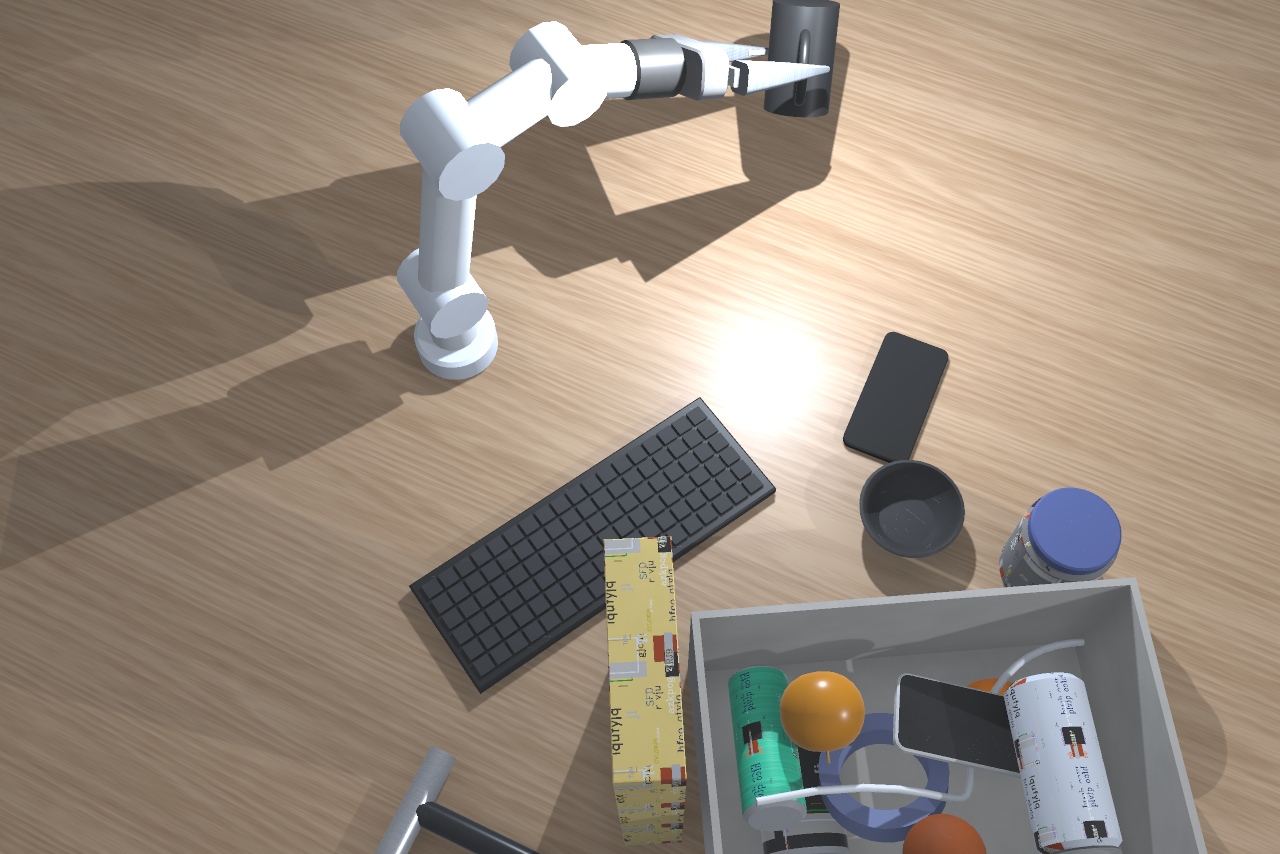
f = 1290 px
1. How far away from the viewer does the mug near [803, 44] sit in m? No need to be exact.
I'd estimate 1.3 metres.
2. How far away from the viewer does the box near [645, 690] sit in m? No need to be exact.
The box near [645, 690] sits about 0.9 metres away.
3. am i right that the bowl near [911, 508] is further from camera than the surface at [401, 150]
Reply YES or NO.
NO
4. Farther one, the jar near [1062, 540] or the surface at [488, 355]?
The surface at [488, 355], by depth.
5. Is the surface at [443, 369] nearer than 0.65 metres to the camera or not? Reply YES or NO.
NO
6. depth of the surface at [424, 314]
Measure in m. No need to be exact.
1.3 metres from the camera.
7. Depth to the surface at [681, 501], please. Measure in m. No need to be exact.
The surface at [681, 501] sits about 1.3 metres away.
